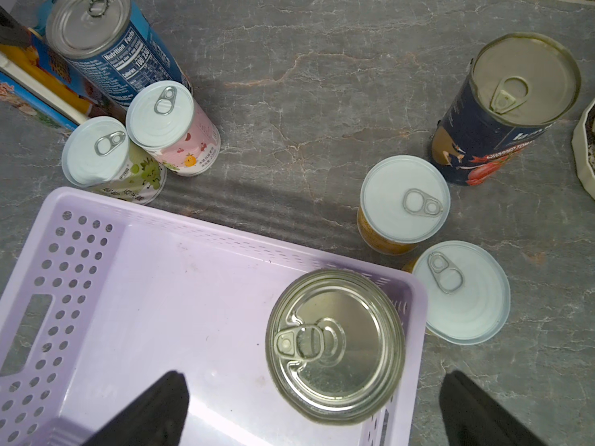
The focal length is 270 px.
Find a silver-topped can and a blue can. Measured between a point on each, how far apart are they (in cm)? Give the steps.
Silver-topped can: pixel (106, 165), depth ≈ 26.9 cm
Blue can: pixel (101, 34), depth ≈ 24.2 cm
Offset in the image plane ≈ 10.4 cm
Depth offset = 26.9 - 24.2 = 2.7 cm
Distance = √(offset in the image plane² + depth offset²) = √(10.4² + 2.7²) = 10.7 cm
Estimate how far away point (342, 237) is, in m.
0.292
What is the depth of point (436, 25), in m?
0.337
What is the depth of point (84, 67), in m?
0.250
